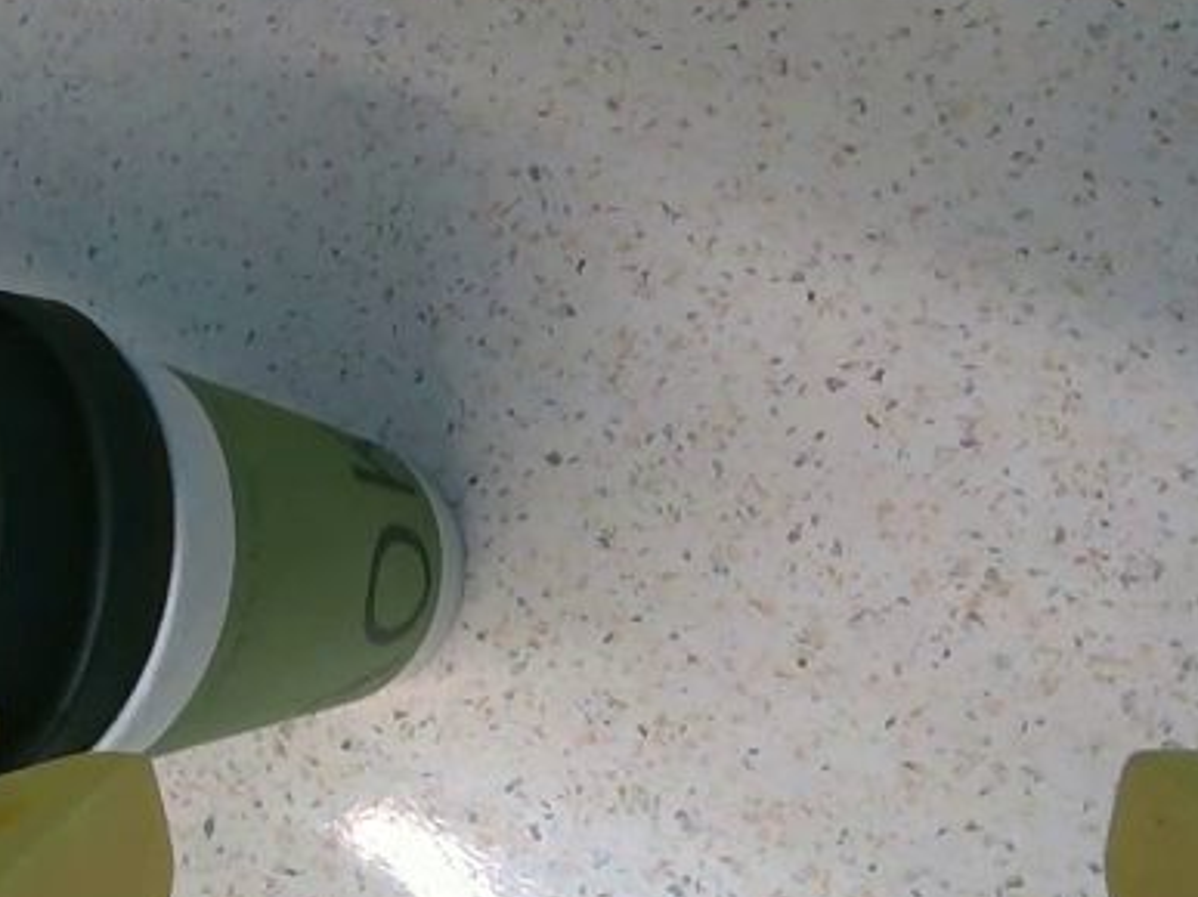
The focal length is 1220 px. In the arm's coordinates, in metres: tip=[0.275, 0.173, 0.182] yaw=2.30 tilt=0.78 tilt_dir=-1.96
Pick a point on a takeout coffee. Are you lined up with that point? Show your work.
Takeout coffee: at (215, 583)
Where the gripper would land, going straight down: (967, 707)
Gap right in the picture ≈ -0.107 m
Gap up in the picture ≈ 0.023 m
Picture right, in the arm's axes = (cos(yaw), sin(yaw)) = (cos(2.30), sin(2.30)) = (-0.666, 0.746)
Picture up, in the arm's axes = (-sin(yaw), cos(yaw)) = (-0.746, -0.666)
Move = gap right * picture right + gap up * picture up = -0.107 * (-0.666, 0.746) + 0.023 * (-0.746, -0.666) = (0.054, -0.095) m
Target = tip + move = (0.275, 0.173) + (0.054, -0.095) = (0.329, 0.078) m
Length of the move = sqrt(0.054^2 + (-0.095)^2) = 0.109 m
Lined up (within 0.02 m)? 0.109 >= 0.02, so no
